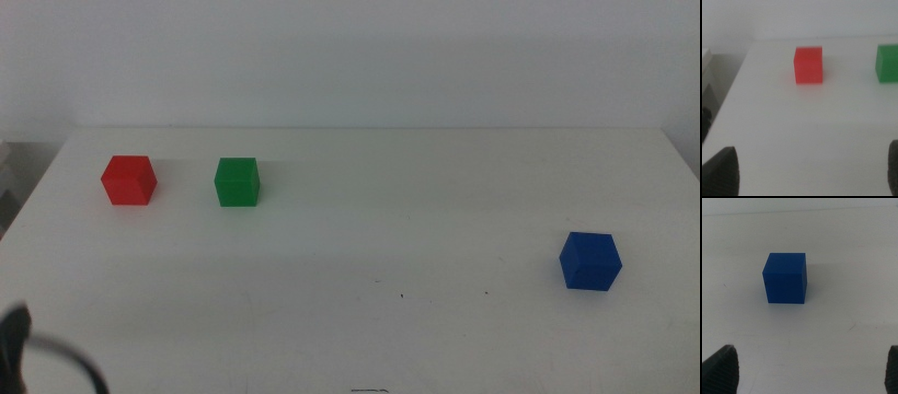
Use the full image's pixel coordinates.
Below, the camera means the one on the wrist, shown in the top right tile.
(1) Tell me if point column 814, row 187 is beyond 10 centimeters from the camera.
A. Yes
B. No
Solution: A
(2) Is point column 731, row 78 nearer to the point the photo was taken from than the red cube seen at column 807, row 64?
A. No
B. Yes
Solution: A
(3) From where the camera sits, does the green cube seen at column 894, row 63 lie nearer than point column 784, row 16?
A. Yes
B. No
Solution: A
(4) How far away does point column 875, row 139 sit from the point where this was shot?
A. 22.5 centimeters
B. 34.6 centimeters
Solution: B
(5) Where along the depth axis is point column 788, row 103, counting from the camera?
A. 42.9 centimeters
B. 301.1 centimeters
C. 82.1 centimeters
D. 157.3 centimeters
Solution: A
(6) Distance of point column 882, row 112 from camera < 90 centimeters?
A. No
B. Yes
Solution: B
